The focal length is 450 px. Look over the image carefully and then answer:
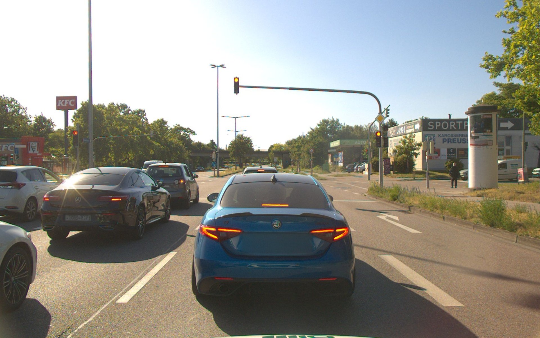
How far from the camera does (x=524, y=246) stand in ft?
30.5

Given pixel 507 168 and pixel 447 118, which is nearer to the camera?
pixel 507 168

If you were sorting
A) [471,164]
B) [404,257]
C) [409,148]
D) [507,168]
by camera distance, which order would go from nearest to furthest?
[404,257] < [471,164] < [507,168] < [409,148]

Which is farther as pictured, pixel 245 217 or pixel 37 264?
pixel 37 264

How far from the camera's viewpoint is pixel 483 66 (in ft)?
84.3

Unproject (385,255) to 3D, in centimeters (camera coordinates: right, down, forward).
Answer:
(196, 149, 800)

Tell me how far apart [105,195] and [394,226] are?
7.42m

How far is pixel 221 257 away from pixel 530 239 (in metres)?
7.77

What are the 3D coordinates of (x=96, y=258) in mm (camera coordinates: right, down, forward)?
(-2927, 1456, 7489)

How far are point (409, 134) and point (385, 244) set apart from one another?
152 feet

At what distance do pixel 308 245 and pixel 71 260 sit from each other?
469cm

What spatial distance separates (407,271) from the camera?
6.82 metres

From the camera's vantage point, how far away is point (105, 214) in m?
8.47

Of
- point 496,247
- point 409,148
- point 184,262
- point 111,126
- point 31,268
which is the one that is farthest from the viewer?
point 111,126

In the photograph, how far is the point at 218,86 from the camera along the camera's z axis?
201ft

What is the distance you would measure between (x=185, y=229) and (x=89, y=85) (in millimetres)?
17571

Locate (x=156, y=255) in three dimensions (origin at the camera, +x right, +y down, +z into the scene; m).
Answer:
(-2.02, 1.46, 7.82)

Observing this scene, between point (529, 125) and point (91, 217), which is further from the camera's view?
point (529, 125)

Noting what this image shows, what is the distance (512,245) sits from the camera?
30.7 ft

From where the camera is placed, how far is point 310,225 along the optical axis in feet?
15.1

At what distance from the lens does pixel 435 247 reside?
8.93m

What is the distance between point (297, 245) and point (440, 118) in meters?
55.1

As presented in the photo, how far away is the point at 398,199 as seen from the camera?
19.4 meters
